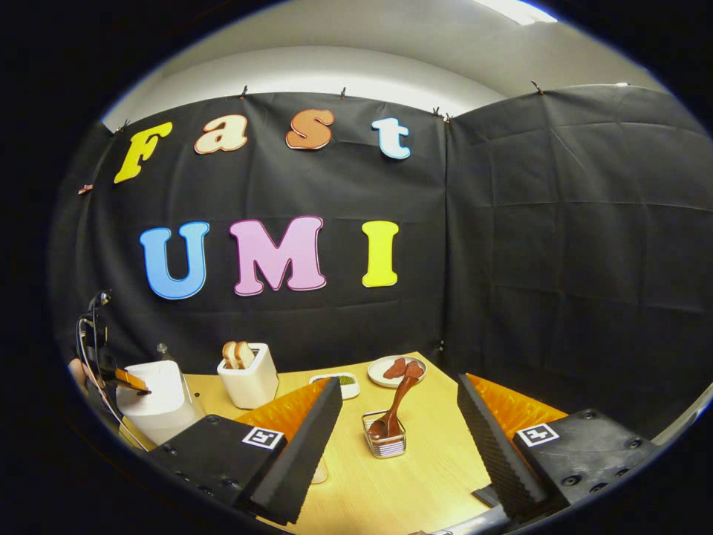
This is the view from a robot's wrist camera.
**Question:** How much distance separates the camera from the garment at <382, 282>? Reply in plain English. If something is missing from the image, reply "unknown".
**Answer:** unknown

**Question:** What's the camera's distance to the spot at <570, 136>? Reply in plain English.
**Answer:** Roughly 49.1 centimetres.

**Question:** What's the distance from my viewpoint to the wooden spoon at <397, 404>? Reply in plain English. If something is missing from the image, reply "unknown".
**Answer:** I'd estimate 41.0 centimetres.

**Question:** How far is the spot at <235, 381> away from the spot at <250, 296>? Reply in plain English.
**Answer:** Roughly 40.3 centimetres in a straight line.

